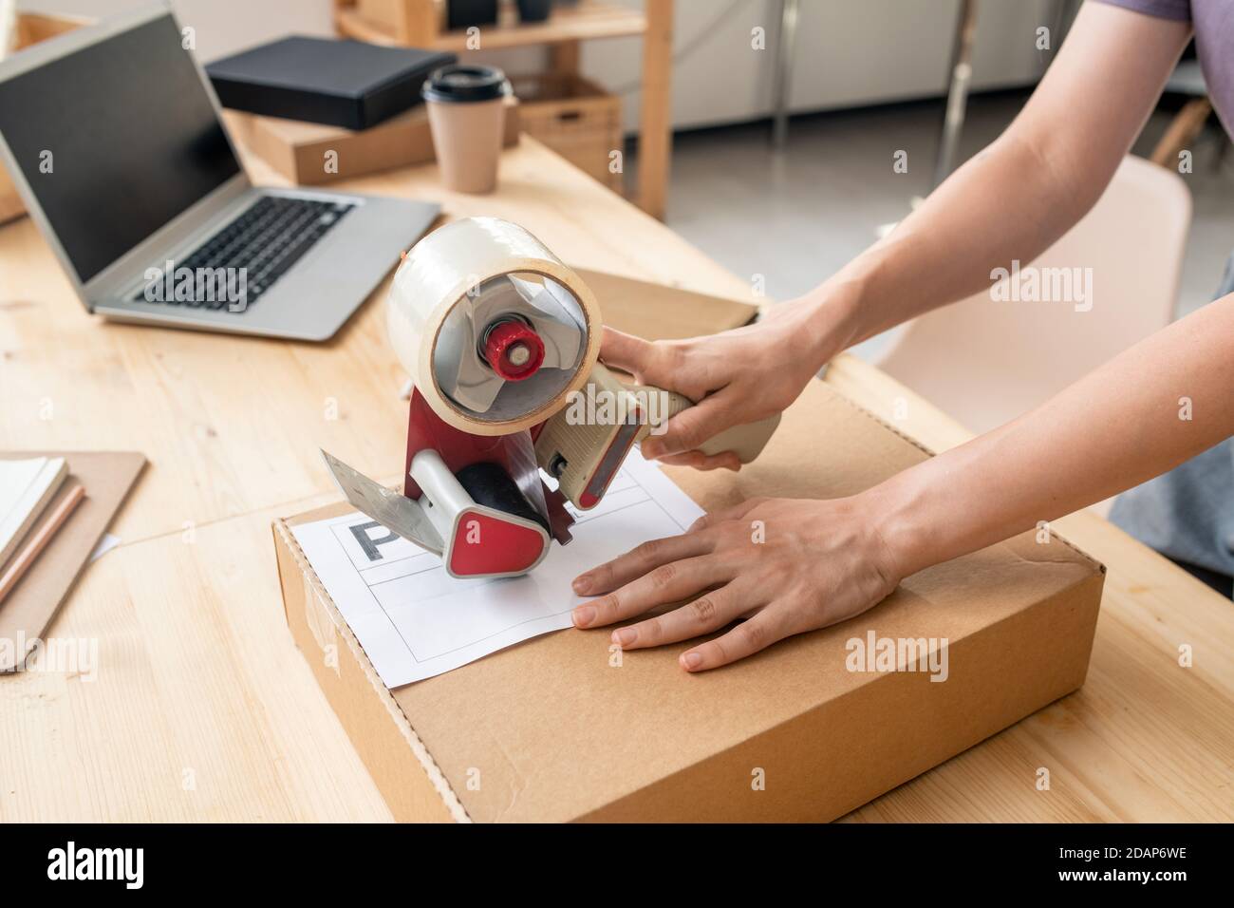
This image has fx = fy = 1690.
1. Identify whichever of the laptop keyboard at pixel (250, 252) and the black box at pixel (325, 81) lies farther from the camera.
the black box
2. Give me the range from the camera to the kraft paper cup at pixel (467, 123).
1.48 metres
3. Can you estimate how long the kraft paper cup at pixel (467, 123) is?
0.11 metres
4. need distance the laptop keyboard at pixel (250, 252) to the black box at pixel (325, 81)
0.28 metres
